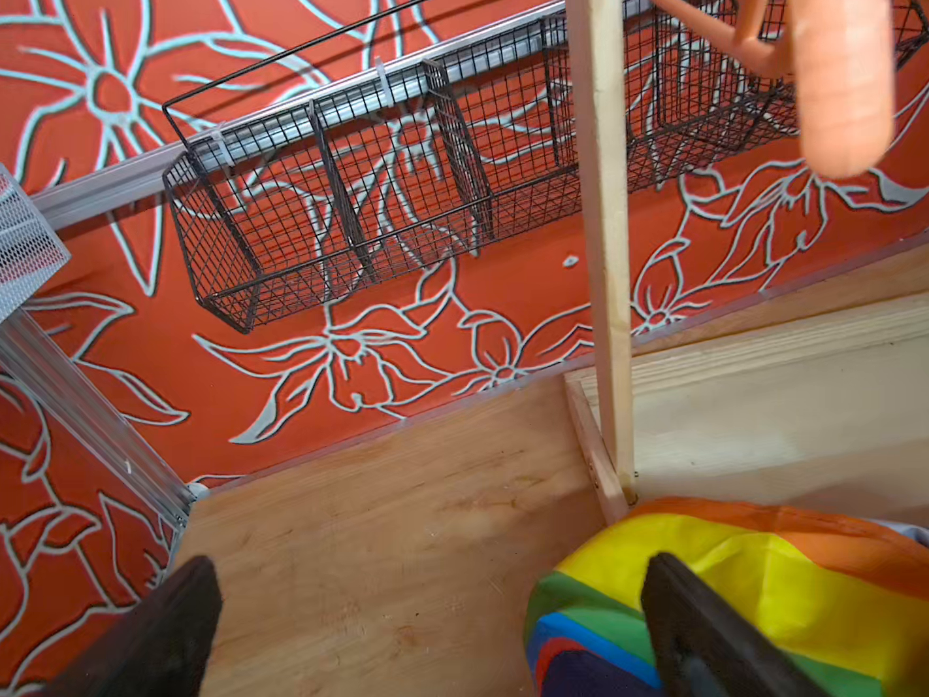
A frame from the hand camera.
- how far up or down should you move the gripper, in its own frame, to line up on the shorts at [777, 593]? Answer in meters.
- down 0.138 m
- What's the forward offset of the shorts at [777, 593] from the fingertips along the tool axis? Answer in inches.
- 3.4 in
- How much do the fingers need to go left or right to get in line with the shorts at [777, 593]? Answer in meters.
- right 0.188 m
